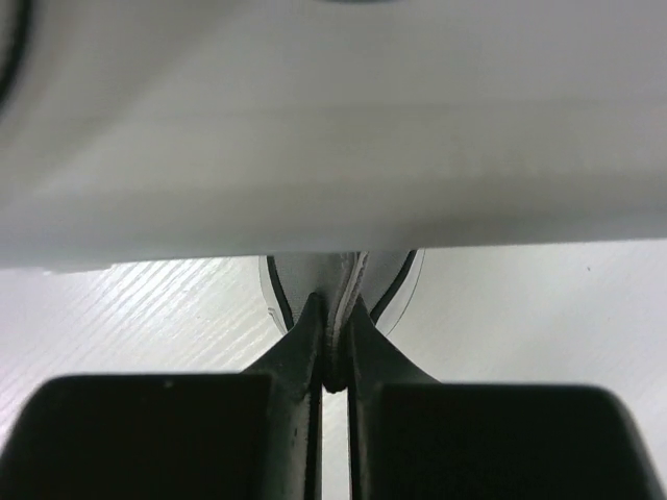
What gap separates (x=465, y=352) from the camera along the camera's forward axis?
216 mm

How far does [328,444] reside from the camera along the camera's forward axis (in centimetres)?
7.9

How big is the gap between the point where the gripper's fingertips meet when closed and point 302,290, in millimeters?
37

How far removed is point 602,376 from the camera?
0.224 m

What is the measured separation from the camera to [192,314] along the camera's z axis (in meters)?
0.203

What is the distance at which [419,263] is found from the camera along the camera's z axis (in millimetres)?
209

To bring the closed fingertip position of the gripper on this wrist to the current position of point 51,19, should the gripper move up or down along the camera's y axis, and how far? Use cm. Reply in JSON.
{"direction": "up", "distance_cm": 12.2}

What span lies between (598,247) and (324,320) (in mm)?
175

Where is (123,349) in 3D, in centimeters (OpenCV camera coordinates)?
(-10.7, 4.9, 20.2)

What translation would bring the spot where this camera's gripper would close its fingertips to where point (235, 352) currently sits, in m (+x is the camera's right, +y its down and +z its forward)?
(-0.051, 0.033, 0.057)

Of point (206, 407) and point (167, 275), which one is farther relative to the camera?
point (167, 275)

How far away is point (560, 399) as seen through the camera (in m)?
0.033

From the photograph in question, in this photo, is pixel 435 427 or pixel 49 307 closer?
pixel 435 427

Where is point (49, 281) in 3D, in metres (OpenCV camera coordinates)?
(-0.140, 0.015, 0.195)

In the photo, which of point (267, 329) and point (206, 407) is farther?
point (267, 329)

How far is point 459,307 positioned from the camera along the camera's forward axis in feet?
0.699

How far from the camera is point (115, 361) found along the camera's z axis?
0.202 meters

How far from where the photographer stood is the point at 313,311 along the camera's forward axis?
122 mm

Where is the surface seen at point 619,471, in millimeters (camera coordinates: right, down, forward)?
(21, 16, 30)

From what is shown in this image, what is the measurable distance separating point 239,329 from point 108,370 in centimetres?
6.8

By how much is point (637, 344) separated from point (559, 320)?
0.049 metres

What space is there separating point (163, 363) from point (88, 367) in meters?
0.037

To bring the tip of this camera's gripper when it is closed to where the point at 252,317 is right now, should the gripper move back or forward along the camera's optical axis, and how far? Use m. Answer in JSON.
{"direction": "forward", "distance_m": 0.056}

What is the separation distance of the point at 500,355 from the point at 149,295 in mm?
184

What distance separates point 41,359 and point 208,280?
92 millimetres
